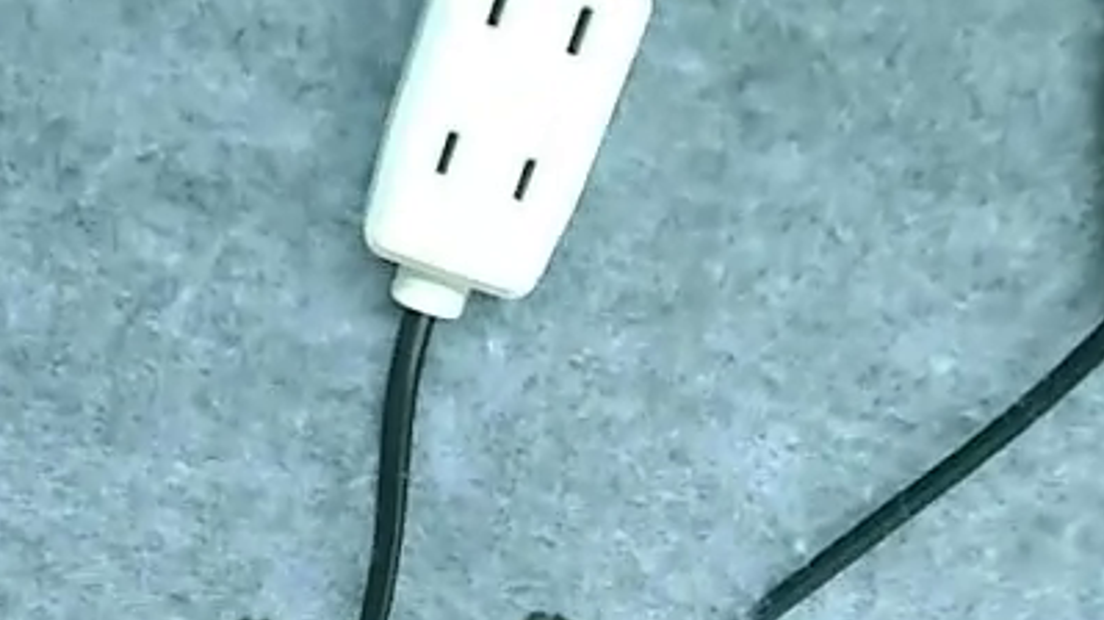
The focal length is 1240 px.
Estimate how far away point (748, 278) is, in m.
0.207
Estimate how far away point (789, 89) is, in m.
0.197
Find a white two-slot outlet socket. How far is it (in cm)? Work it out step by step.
Pixel: (529, 40)
Edges: (396, 95), (591, 167)
Apparent span = √((591 − 396)² + (167 − 95)²) = 208 px
Actual span ≈ 3.0 cm
Distance = focal length × actual span / apparent span = 1240 × 3.0 / 208 = 17.9 cm
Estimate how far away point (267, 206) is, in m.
0.202
